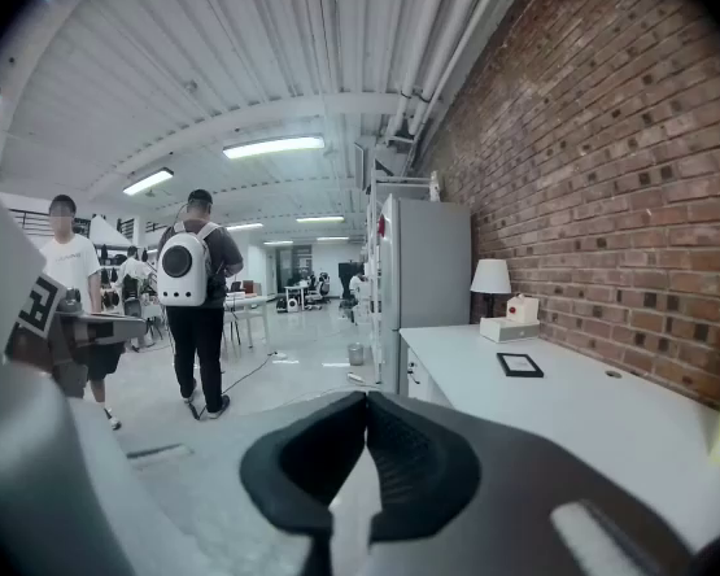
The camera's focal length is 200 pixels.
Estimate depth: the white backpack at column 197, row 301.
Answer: Roughly 94cm from the viewpoint.
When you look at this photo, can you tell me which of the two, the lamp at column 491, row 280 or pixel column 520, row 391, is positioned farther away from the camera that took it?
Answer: I'd go with the lamp at column 491, row 280.
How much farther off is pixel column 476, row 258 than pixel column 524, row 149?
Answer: About 54cm.
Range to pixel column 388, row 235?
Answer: Estimated at 123cm.
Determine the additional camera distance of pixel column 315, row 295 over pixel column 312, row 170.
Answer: About 125cm further away.
